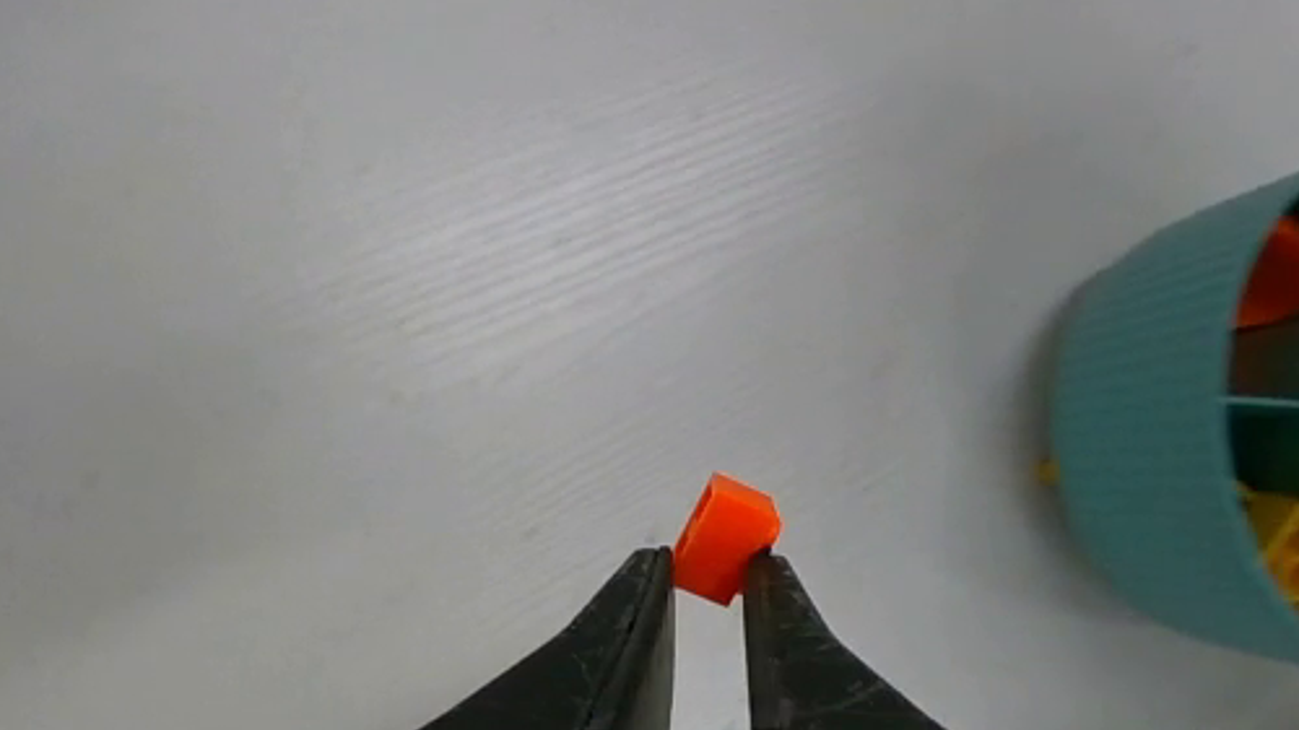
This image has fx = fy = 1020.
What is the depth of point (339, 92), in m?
0.279
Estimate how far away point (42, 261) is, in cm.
25.5
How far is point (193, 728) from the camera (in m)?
0.262
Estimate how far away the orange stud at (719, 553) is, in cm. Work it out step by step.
Physical span ≈ 1.7 cm
Edge pixels: (699, 594), (752, 489)
Apparent span = sqrt((752 - 699)^2 + (594 - 489)^2) = 118 px
Depth = focal length * physical span / apparent span = 1020 * 1.7 / 118 = 14.7 cm
